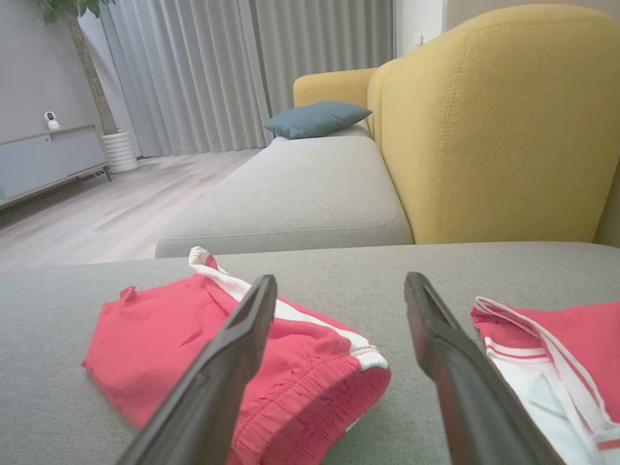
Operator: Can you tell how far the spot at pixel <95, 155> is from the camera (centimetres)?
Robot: 294.3
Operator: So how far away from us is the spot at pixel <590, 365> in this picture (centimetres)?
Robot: 17.7
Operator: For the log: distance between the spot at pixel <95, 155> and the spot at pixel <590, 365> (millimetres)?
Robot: 3517
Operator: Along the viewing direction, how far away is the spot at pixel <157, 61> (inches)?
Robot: 144.7
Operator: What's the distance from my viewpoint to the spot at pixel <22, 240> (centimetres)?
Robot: 185.6
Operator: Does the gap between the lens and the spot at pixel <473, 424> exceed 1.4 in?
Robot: yes
